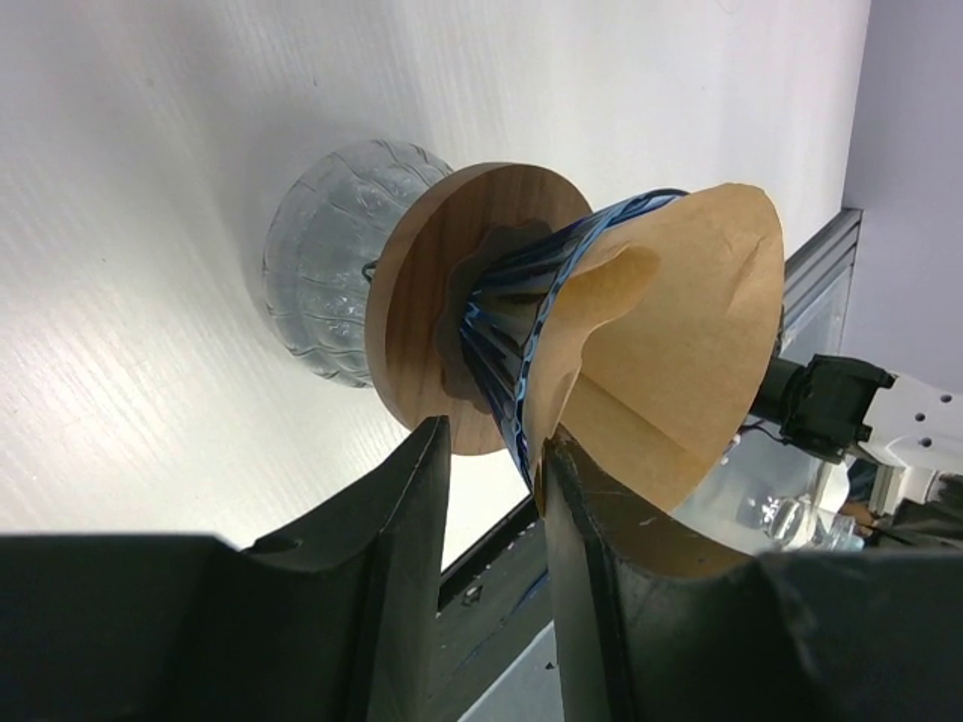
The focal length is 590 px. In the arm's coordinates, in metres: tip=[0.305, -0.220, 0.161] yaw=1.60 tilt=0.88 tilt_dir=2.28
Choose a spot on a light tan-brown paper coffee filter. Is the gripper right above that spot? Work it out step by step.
Light tan-brown paper coffee filter: pixel (653, 352)
Spot straight below the gripper: (405, 392)
Error right in the image ≈ 0.063 m
Error up in the image ≈ 0.007 m
Image right, in the arm's axes = (cos(yaw), sin(yaw)) = (cos(1.60), sin(1.60)) = (-0.029, 1.000)
Image up, in the arm's axes = (-sin(yaw), cos(yaw)) = (-1.000, -0.029)
Move = error right * image right + error up * image up = 0.063 * (-0.029, 1.000) + 0.007 * (-1.000, -0.029) = (-0.009, 0.063) m
Goal = tip + move = (0.305, -0.220) + (-0.009, 0.063) = (0.296, -0.157) m
Length of the move = sqrt((-0.009)^2 + 0.063^2) = 0.064 m
Lined up (within 0.02 m)? 0.064 >= 0.02, so no
